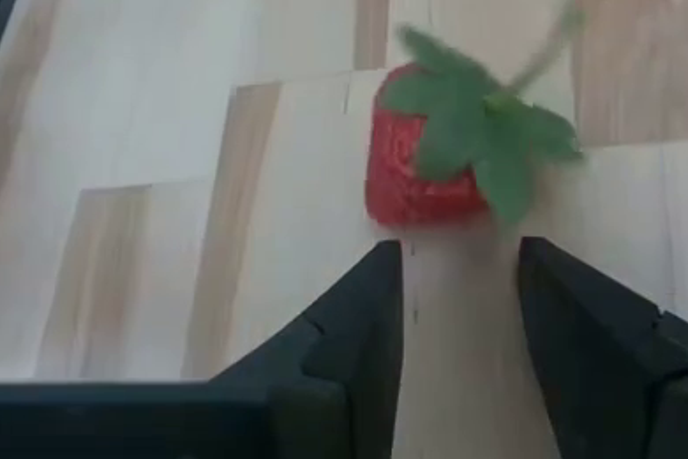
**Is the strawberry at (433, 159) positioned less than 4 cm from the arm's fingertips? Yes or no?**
Yes

